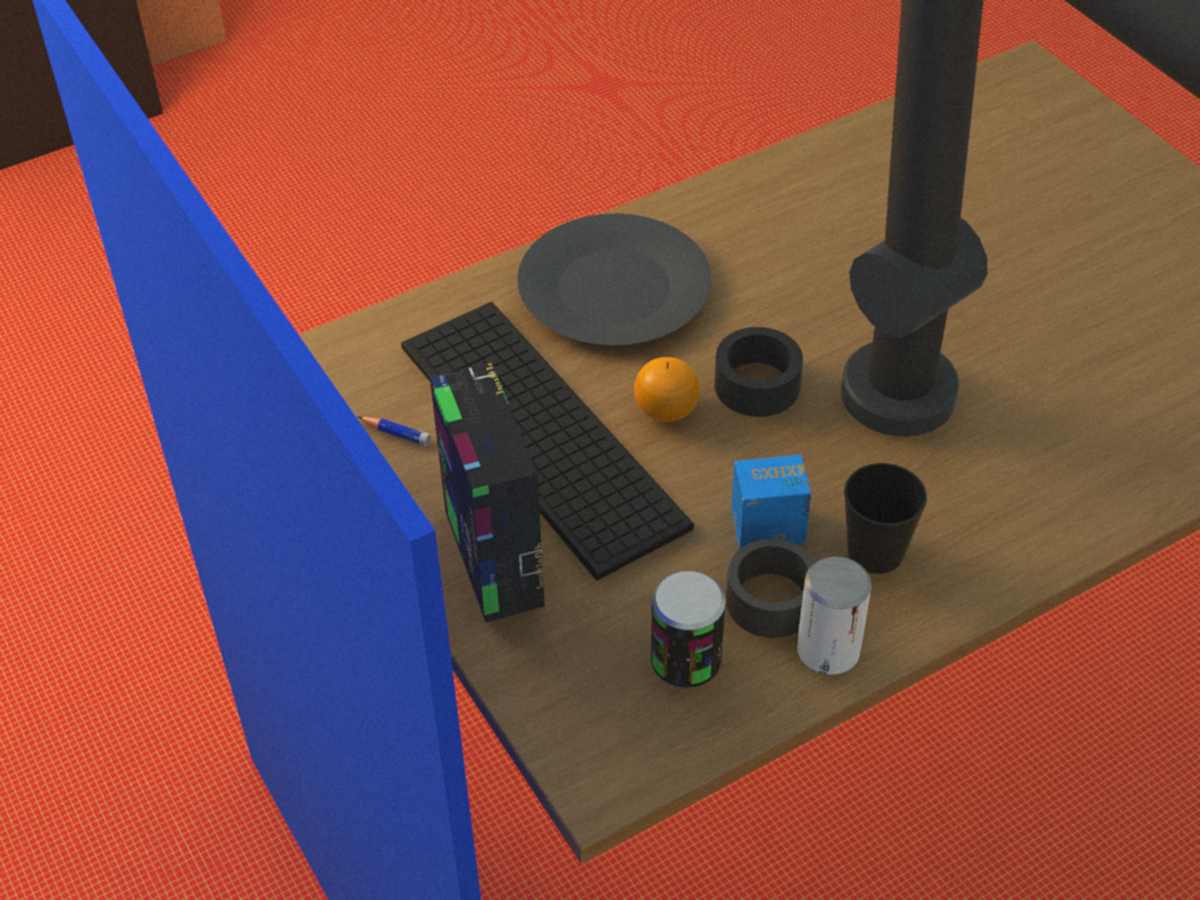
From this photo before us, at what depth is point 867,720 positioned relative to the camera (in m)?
2.795

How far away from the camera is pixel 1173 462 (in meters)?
2.051

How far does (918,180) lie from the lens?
6.054 ft

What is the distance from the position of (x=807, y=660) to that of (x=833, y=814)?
903 millimetres

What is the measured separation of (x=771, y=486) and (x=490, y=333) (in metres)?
0.449

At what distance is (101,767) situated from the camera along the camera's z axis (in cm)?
275.2

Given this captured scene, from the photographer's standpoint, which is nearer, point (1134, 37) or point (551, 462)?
point (1134, 37)

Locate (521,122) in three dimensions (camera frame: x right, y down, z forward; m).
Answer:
(-0.168, -0.699, 3.814)

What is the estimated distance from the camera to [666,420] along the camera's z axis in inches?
81.79

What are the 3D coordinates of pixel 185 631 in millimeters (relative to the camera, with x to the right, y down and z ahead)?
(-679, 297, 2924)

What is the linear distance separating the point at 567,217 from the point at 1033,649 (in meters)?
1.317

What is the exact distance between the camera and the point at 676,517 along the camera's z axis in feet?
6.502

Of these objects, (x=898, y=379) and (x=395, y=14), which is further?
(x=395, y=14)

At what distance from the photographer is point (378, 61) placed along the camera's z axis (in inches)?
156.11

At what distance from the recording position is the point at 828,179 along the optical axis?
7.860ft

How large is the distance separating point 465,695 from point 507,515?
1.099 metres

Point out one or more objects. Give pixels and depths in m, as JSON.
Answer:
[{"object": "box", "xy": [770, 499], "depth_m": 1.913}, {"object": "plate", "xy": [614, 279], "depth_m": 2.262}]

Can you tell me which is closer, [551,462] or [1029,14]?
[551,462]
